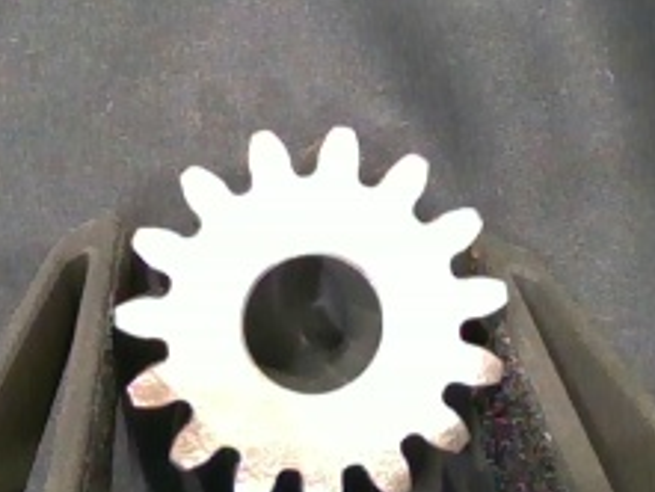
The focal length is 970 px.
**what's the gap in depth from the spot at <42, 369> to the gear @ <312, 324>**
Depth difference is 2.1cm.

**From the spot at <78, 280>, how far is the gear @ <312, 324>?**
I get 2.9cm.

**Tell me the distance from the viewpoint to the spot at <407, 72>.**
I'd say 12.3cm.

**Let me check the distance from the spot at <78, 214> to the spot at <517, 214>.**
~5.5cm

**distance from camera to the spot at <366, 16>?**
The camera is 12.2cm from the spot at <366, 16>.

